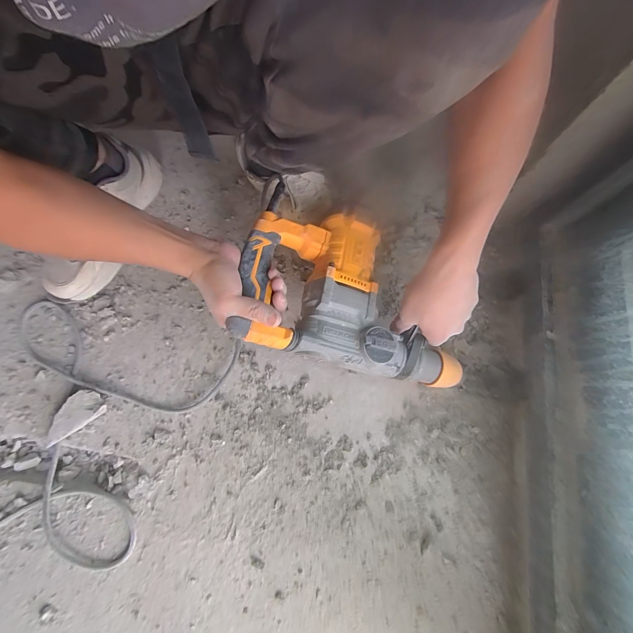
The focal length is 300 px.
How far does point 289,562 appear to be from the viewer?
43.6 centimetres

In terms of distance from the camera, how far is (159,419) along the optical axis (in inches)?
18.70

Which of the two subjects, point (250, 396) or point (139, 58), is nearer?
point (139, 58)

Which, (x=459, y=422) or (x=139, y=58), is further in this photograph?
(x=459, y=422)

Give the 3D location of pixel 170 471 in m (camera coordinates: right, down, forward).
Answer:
(-0.219, 0.233, 0.457)

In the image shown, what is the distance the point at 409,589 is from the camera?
43.3cm

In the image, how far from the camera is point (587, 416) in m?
0.391

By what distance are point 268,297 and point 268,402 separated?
19.2 centimetres

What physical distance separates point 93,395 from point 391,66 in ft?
1.792

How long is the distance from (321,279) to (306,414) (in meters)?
0.225

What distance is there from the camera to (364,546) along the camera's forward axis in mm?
443

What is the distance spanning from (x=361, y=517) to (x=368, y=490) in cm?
3.9

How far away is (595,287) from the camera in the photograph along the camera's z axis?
0.400 metres

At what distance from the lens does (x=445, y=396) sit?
50.0 centimetres

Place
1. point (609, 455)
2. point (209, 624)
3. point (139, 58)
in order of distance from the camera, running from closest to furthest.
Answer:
1. point (139, 58)
2. point (609, 455)
3. point (209, 624)

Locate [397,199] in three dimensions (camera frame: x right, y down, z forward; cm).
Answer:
(15.5, -22.3, 57.6)

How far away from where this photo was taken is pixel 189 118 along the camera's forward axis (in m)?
0.338

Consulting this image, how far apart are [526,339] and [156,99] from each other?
612 mm

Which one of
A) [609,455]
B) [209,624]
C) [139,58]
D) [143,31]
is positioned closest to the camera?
[143,31]

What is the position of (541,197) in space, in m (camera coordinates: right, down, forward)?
(0.360, -0.191, 0.486)

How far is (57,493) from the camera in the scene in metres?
0.440

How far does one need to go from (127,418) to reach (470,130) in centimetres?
59.1

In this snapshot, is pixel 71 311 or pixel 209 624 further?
pixel 71 311
